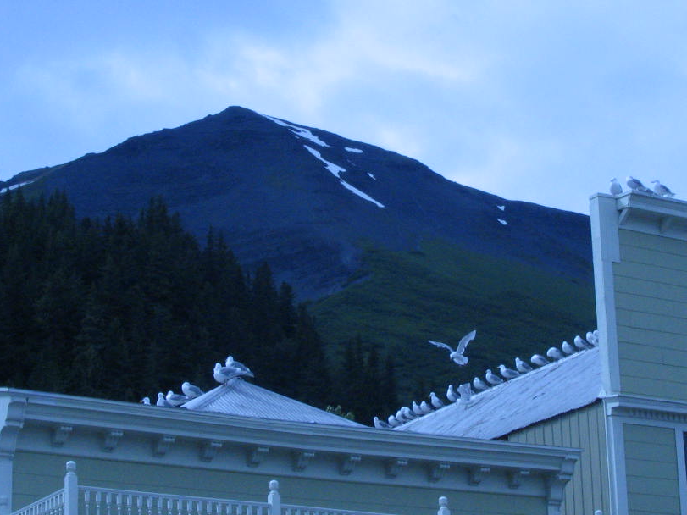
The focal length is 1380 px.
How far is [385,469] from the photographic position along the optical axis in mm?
23667

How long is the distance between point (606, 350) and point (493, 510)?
3.48m

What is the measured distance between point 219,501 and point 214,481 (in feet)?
9.05

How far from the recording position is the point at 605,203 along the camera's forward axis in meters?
25.1

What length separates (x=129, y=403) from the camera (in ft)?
70.5

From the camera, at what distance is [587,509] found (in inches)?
1002

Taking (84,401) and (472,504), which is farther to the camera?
(472,504)

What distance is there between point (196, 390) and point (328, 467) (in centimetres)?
600

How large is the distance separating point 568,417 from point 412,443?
4357mm

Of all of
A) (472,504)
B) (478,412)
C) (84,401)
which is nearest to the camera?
(84,401)

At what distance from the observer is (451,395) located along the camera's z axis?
3515 centimetres

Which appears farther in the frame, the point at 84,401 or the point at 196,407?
the point at 196,407

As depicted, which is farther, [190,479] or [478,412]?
[478,412]

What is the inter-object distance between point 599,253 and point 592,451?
3665 millimetres

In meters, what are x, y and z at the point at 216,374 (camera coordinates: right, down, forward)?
(-2.53, 2.33, 27.40)

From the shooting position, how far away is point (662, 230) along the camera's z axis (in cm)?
2550

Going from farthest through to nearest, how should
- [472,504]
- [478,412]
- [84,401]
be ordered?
[478,412], [472,504], [84,401]

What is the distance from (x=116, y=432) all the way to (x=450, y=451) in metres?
5.97

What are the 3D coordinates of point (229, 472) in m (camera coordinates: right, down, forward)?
(-1.84, 3.48, 22.37)

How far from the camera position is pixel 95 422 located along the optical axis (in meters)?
21.0

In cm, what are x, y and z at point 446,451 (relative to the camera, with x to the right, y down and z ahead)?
(178, 335, 2376)

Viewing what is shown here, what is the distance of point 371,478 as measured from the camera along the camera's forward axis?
77.3ft

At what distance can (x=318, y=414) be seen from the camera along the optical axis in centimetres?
2728
